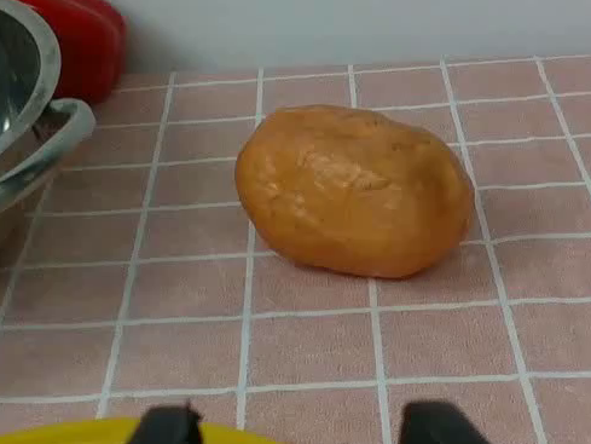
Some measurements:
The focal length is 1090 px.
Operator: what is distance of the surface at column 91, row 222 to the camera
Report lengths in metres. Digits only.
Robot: 0.475
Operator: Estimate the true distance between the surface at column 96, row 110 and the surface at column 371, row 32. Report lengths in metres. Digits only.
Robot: 0.150
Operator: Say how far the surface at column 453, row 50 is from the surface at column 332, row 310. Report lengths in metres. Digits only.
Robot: 0.223
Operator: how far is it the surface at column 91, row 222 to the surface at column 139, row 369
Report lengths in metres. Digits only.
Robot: 0.105
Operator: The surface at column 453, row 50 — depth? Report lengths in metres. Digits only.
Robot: 0.582
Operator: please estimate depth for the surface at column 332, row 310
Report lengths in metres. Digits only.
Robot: 0.410
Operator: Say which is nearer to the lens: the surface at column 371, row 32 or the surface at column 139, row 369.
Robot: surface at column 139, row 369
